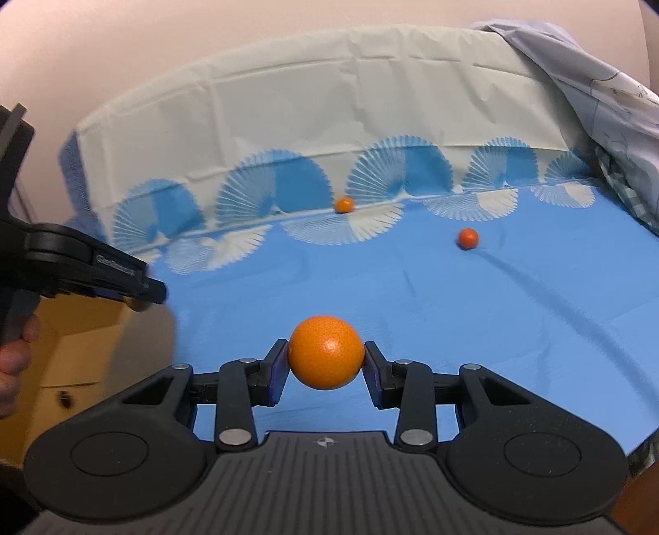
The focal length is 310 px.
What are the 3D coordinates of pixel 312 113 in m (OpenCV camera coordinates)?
(-0.031, -0.346, 0.593)

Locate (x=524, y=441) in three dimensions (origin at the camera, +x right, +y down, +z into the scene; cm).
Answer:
(4.2, 3.5, 4.8)

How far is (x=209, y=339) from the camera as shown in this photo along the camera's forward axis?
42.6 cm

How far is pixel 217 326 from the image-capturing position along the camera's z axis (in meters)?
0.448

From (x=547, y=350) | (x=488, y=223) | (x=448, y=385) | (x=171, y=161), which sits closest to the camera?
(x=448, y=385)

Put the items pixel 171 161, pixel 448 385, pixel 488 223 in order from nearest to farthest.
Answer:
pixel 448 385 → pixel 488 223 → pixel 171 161

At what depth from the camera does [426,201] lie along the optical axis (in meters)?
0.652

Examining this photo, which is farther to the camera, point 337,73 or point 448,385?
point 337,73

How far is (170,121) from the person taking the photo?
1.841 ft

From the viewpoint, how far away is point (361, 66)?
556 mm

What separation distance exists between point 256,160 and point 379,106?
29.2 centimetres

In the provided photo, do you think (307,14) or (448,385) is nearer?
(448,385)

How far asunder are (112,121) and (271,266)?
547 mm

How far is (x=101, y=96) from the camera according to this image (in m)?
0.597

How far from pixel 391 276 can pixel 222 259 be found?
0.335m

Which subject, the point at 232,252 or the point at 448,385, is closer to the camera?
the point at 448,385

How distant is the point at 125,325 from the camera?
295 millimetres

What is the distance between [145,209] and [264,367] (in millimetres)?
693

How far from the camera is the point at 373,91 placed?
58.0 cm

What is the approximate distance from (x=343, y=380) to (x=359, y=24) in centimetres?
84.2

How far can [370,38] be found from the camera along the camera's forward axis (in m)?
0.529

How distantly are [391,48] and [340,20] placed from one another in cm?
18.7

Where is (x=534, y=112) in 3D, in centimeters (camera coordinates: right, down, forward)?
(54.8, -43.2, 59.0)
